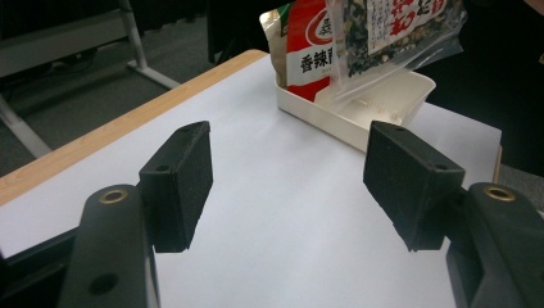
If I'm looking through this camera, how far away is the point at (22, 14)? (in cm) Say it as you would aloud.
one hundred forty-one centimetres
Let me check the distance from the point at (22, 14) to the point at (13, 235). (in cm) Say it as you would aloud.
one hundred sixty-eight centimetres
Can you tell if the point at (13, 235) is more than 50 centimetres away from the camera?
no
how far between the point at (187, 114) and the point at (397, 25)
(in cm) Say it as you would aloud.
thirty-five centimetres
What is the distance between the camera and the point at (475, 207)? (in cm) Say it as you would aloud.
seven centimetres
How far away does the point at (178, 261) sit from the point where this was shot? (in cm) Say it as you would aloud.
thirty-one centimetres
